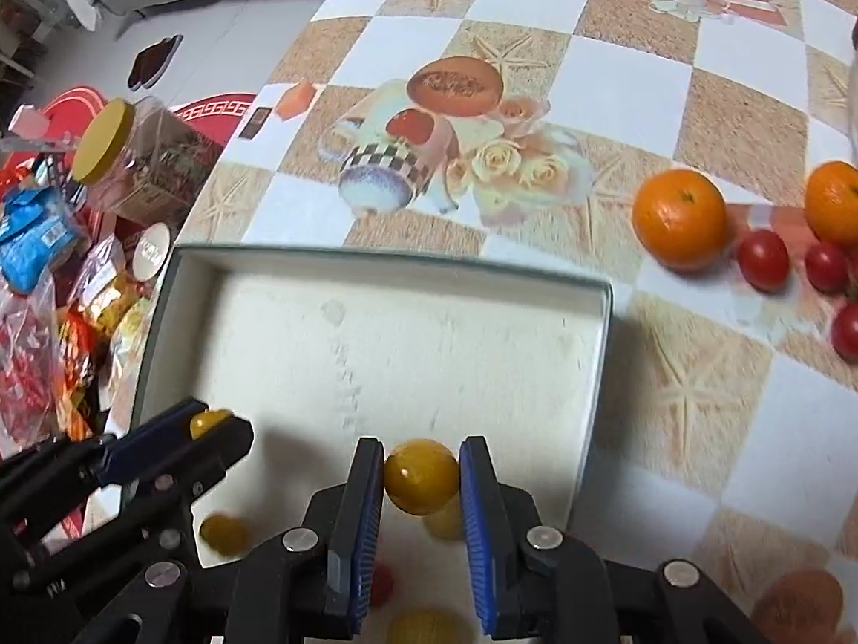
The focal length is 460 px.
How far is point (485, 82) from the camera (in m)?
0.206
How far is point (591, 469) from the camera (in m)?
0.158
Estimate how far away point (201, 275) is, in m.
0.228
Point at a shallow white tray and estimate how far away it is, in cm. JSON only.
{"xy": [328, 348], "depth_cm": 20.1}
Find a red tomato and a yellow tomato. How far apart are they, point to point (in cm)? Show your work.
Red tomato: at (761, 255), depth: about 13.3 cm
Yellow tomato: at (419, 469), depth: about 11.2 cm
Gap across the image: about 14.3 cm
Depth gap = 13.3 - 11.2 = 2.1 cm
Total distance = sqrt(gap across the image^2 + depth gap^2) = sqrt(14.3^2 + 2.1^2) = 14.5 cm
